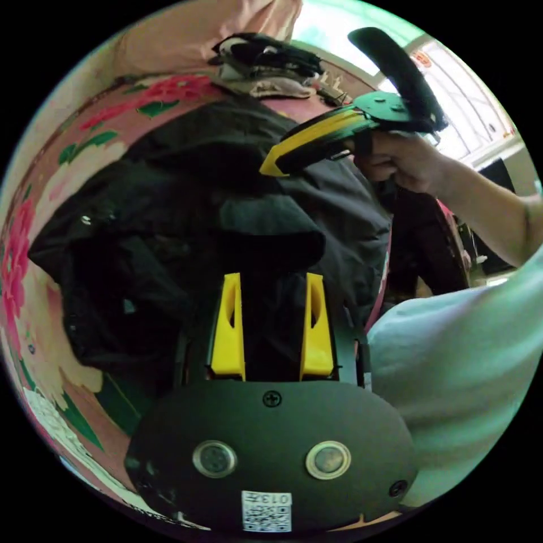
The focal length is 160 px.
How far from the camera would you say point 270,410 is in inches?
1.65

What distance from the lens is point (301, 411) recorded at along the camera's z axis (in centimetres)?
4.1

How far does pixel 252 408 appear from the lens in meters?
0.042

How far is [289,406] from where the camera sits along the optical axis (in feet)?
0.141
